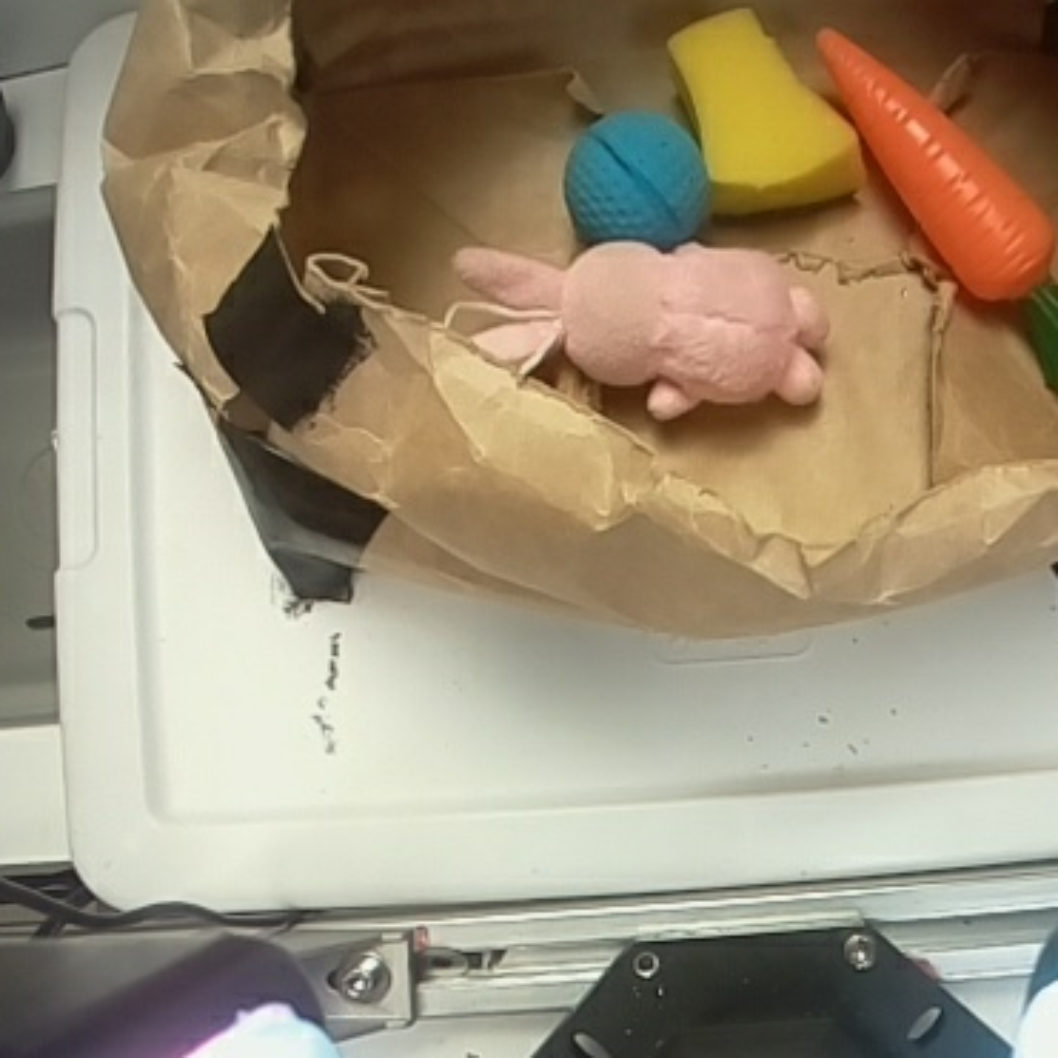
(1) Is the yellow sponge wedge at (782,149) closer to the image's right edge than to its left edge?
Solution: yes
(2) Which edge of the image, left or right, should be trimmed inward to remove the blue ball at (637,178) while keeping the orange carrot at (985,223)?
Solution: left
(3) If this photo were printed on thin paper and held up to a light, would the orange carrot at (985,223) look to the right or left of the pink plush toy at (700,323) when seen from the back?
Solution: left
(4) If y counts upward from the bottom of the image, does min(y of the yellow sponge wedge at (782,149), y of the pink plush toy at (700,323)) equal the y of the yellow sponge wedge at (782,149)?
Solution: no
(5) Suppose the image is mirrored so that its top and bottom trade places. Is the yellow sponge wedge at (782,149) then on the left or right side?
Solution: right
